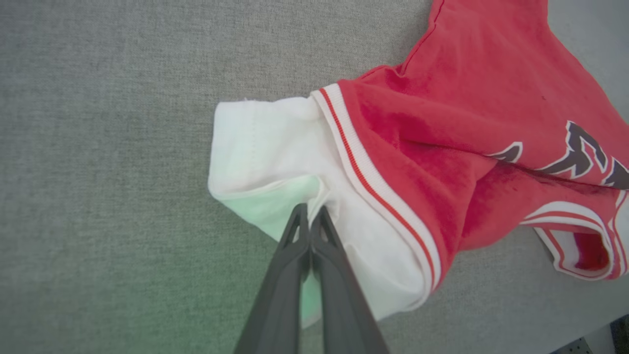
In the actual world, the spot at pixel <48, 142> is how far from the spot at pixel <122, 190> in meters? Number only. -> 0.039
So how far away from us is the spot at pixel <402, 171> in this picture in meters? Number only. -> 0.113
Would you say the spot at pixel <528, 55> or the spot at pixel <484, 301> is farther from the camera? -> spot at pixel <528, 55>
Depth reading at the spot at pixel <48, 142> in meters? Number only. -> 0.100
Tell me if the spot at pixel <484, 102> is farther away than the spot at pixel <122, 190>. Write 1 for yes and 0 for no. -> 1
Tell me the distance from the camera to the spot at pixel <185, 274>. (Unit: meters) Number only. -> 0.105
